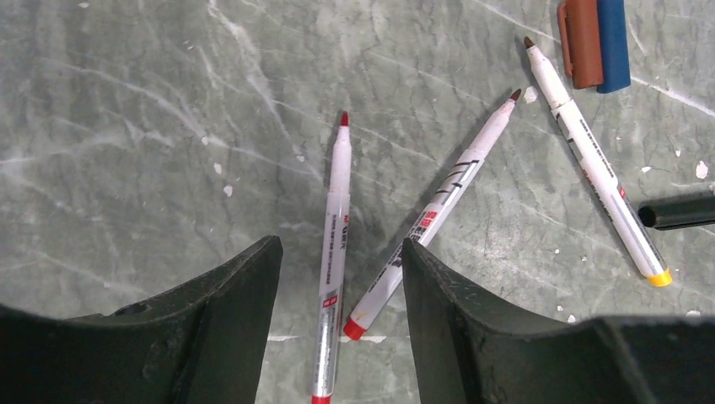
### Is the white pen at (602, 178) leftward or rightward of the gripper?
I'd say right.

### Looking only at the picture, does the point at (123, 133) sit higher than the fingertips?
Yes.

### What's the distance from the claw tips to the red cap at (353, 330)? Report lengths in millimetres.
The gap is 42 millimetres.

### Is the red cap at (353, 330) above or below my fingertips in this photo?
The red cap at (353, 330) appears below the fingertips in the photo.

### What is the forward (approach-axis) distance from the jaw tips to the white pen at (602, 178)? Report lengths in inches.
Looks like 1.3 inches.

